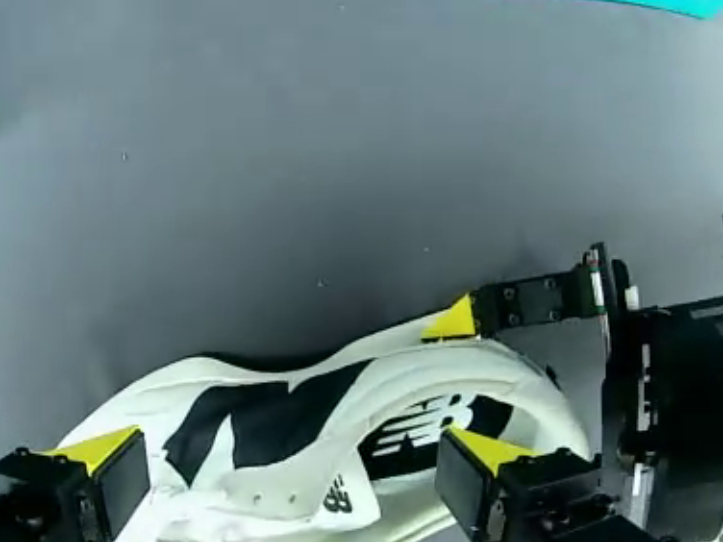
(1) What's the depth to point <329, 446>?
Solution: Maybe 0.140 meters.
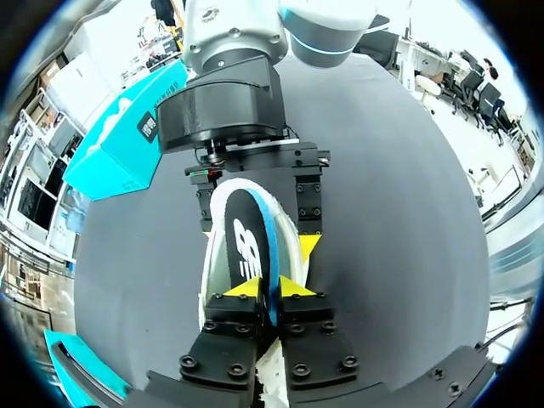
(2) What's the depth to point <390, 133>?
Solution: Maybe 0.261 meters.
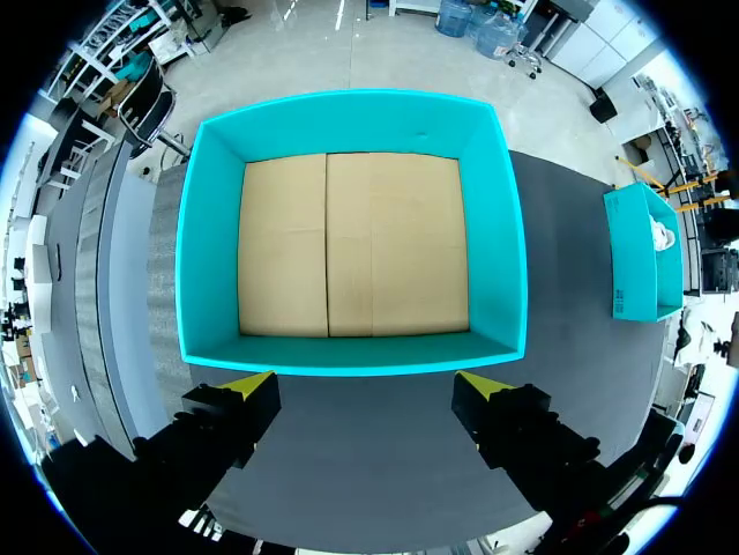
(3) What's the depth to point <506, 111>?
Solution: Maybe 0.817 meters.
